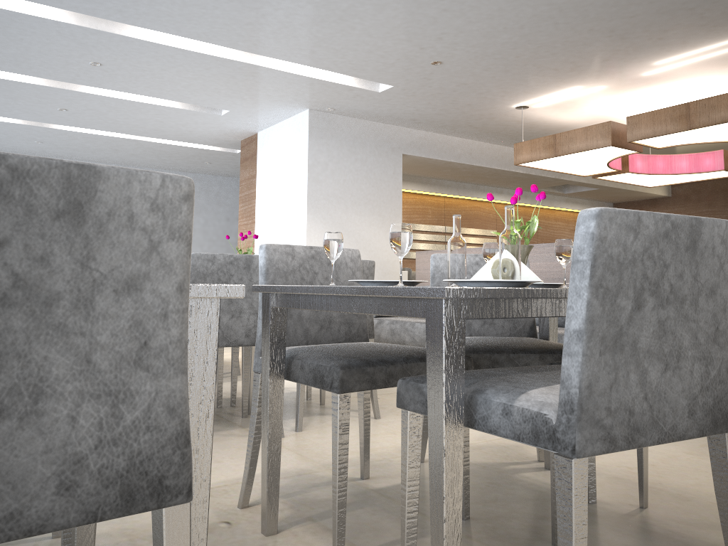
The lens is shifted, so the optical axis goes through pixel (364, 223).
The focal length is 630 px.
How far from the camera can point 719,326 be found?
112 centimetres

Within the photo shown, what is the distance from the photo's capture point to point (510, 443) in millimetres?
2577

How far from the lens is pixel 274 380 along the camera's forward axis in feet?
5.34

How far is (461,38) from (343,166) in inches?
96.5

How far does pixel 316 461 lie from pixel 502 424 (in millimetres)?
1381

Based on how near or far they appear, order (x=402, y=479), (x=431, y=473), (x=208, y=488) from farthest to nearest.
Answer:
(x=402, y=479)
(x=431, y=473)
(x=208, y=488)

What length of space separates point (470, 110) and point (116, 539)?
5.74m

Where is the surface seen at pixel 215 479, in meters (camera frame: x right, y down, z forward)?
(-0.49, 0.84, 2.05)

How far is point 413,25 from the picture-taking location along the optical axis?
14.8ft

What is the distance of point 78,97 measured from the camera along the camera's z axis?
6.36 metres

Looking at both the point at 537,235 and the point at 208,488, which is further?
the point at 537,235

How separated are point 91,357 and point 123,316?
53 millimetres

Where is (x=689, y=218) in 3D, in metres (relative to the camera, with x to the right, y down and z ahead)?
(0.55, -0.01, 1.06)

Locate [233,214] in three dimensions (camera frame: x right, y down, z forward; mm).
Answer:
(-2269, -160, 10930)

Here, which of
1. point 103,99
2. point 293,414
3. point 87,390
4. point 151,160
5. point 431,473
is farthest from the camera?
point 151,160

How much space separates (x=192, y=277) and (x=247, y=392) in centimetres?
81

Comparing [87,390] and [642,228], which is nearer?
[87,390]

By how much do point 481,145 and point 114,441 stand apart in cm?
770

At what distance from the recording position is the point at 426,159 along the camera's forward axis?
25.1 ft

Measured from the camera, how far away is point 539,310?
4.07ft

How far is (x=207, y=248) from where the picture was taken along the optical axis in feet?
34.9

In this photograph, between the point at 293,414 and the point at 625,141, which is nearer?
the point at 293,414

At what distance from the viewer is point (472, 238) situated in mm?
9598
